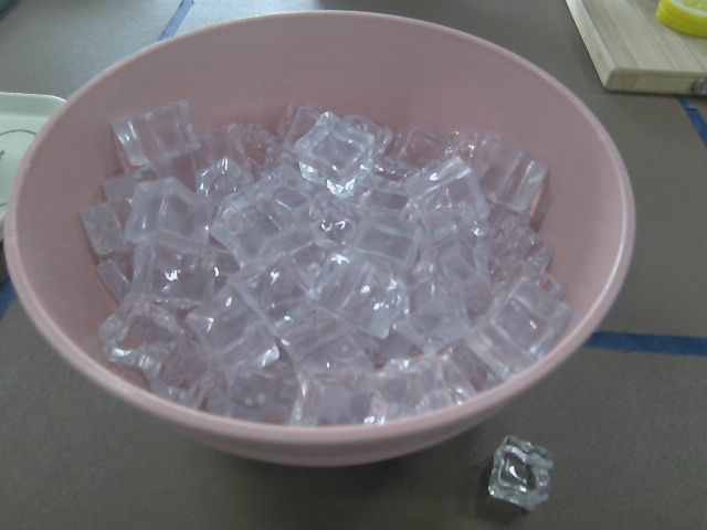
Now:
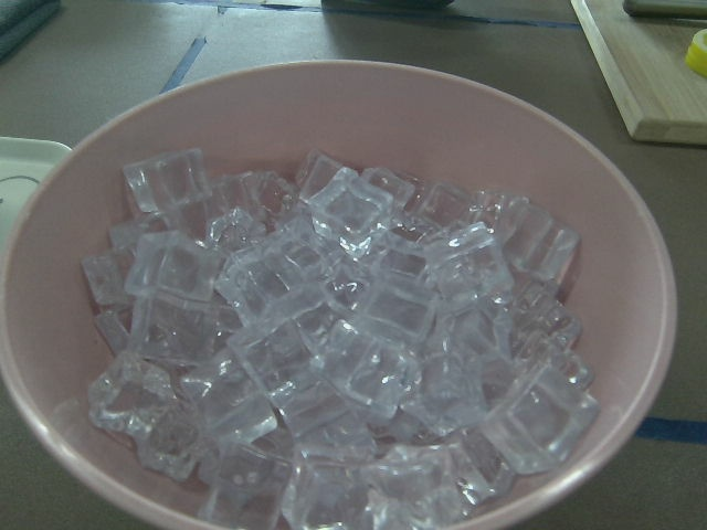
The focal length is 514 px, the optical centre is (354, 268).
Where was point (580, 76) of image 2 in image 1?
[557, 32]
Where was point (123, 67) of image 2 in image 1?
[112, 28]
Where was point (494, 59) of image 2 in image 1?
[474, 16]
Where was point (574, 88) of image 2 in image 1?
[551, 43]
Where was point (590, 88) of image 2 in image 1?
[566, 43]
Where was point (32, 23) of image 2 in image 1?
out of view
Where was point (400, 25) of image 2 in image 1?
out of view
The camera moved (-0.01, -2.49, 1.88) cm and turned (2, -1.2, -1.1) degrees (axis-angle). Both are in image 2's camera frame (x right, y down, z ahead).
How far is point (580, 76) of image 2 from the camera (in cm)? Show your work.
Match in image 1: (557, 32)
Lens distortion: small
Without the rotation = (557, 32) rotated by (-2, 1.2, 1.1) degrees = (571, 55)
Shift in y = 55 - 76 = -21 px
Pixels from centre = 55 - 268 = -213 px
Depth = (focal length * move down - pixels from centre * move ahead) / shift = (514 * (-2.49) - (-213) * 1.88) / (-21) = (-1279.86 - (-400.44)) / (-21) = -879.42 / (-21) = 41.9 cm
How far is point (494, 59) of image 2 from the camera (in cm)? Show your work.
Match in image 1: (474, 16)
Lens distortion: small
Without the rotation = (474, 16) rotated by (-2, 1.2, 1.1) degrees = (488, 39)
Shift in y = 39 - 59 = -20 px
Pixels from centre = 39 - 268 = -229 px
Depth = (focal length * move down - pixels from centre * move ahead) / shift = (514 * (-2.49) - (-229) * 1.88) / (-20) = (-1279.86 - (-430.52)) / (-20) = -849.34 / (-20) = 42.5 cm
